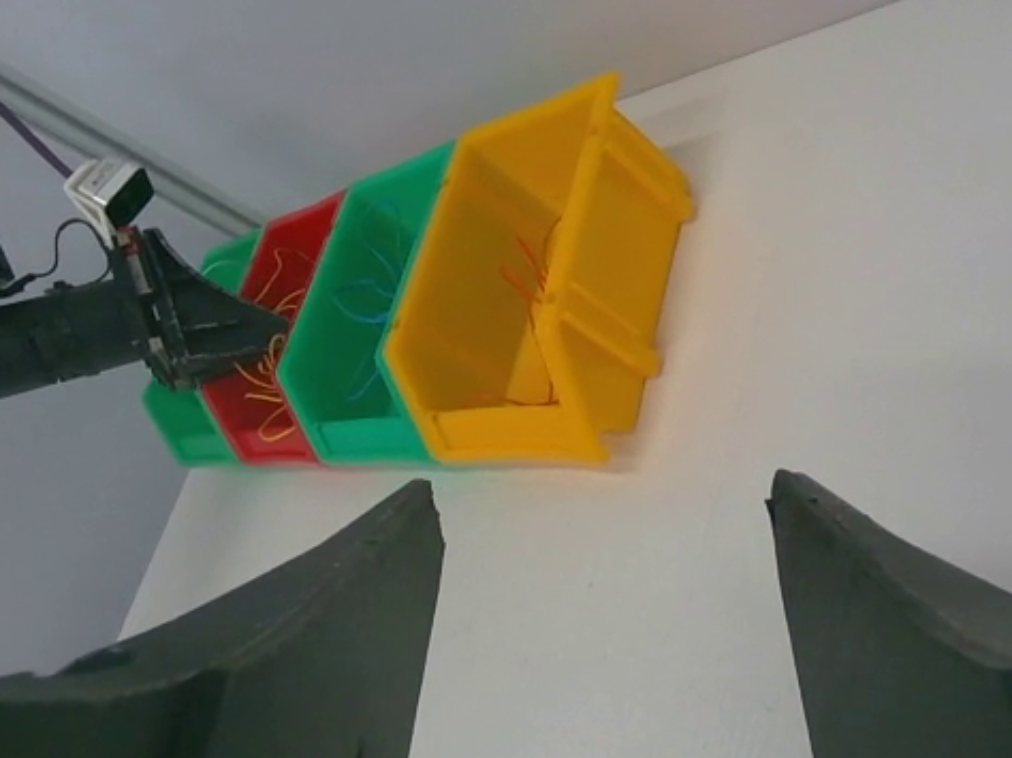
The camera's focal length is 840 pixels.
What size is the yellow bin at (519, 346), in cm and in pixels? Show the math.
True size ≈ 18.0 cm
Edge pixels: (485, 460), (614, 105)
Apparent size = sqrt((614 - 485)^2 + (460 - 105)^2) = 378 px
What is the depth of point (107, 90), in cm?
67.8
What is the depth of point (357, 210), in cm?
54.1
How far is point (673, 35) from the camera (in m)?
0.460
